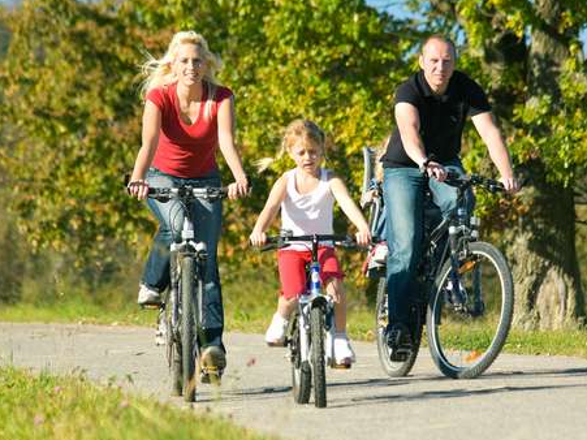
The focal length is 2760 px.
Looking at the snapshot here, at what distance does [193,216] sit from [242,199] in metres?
29.0

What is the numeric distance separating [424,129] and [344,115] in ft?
49.9

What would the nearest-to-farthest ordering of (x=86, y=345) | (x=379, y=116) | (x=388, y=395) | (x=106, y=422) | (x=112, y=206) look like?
(x=106, y=422)
(x=388, y=395)
(x=86, y=345)
(x=379, y=116)
(x=112, y=206)

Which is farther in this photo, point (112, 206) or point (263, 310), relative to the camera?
point (112, 206)

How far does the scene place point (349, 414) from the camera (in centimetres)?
1331

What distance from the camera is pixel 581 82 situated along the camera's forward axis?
30116 millimetres

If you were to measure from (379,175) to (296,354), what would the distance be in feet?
10.6

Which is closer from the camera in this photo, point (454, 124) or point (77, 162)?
point (454, 124)

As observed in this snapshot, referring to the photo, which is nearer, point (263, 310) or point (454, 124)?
point (454, 124)

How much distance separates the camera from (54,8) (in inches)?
1972

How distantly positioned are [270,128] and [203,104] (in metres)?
19.3

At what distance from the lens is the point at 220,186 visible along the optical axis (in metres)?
15.7

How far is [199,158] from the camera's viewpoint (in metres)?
15.8

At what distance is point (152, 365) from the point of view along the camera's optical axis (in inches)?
777

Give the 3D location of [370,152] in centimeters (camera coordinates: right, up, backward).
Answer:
(50, 44, -1811)

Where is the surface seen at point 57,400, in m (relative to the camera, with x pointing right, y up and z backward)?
(-1.19, -0.91, -13.95)

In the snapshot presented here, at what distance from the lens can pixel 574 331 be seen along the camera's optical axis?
25.7 metres

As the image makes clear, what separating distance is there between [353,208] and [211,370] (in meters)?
1.40

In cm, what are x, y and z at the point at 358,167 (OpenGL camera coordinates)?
(80, 64, -3375)

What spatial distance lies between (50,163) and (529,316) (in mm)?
20086

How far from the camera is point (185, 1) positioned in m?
39.2

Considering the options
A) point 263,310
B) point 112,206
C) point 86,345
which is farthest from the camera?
point 112,206

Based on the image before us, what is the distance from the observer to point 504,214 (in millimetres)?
33481
